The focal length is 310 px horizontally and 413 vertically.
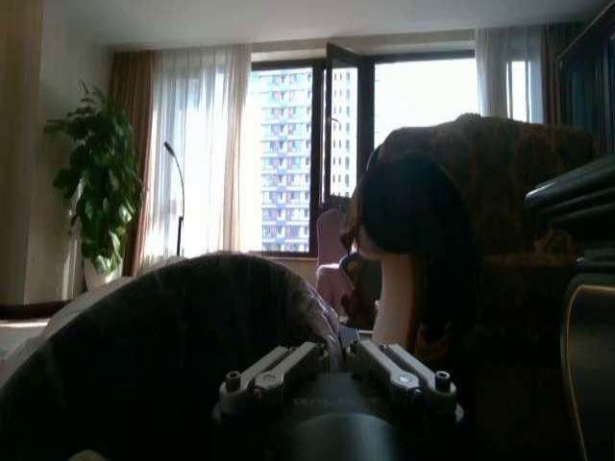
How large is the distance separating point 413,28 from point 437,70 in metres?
0.545

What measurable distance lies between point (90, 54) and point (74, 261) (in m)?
1.739

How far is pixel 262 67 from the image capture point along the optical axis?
3873 millimetres

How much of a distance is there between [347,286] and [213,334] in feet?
8.775

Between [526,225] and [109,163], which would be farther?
[109,163]

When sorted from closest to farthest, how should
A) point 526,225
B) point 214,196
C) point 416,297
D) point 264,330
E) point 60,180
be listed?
point 264,330
point 416,297
point 526,225
point 60,180
point 214,196

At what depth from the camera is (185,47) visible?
3.737m

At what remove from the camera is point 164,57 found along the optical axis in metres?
3.796

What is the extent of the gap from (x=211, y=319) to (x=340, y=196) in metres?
3.426

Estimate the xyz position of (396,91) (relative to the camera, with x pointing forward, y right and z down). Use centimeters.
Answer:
(368.8, 102.6, -129.6)

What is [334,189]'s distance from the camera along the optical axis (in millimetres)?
3636

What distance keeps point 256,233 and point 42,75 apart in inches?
91.64

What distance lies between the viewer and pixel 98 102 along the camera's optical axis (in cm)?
327.2

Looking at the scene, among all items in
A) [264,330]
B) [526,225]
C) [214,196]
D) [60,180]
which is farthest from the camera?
[214,196]

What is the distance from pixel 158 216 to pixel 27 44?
1.640 metres

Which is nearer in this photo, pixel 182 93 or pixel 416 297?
pixel 416 297

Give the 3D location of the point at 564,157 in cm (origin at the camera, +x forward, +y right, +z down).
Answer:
(132.5, 109.2, -25.5)

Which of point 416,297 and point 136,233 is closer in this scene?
point 416,297

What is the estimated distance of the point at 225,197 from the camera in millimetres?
3591

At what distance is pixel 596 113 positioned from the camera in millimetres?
2759

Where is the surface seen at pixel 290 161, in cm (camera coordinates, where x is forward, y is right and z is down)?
(374.3, -23.1, -67.8)

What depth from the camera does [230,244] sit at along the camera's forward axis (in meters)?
3.412

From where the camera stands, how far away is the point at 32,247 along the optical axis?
283.4 cm
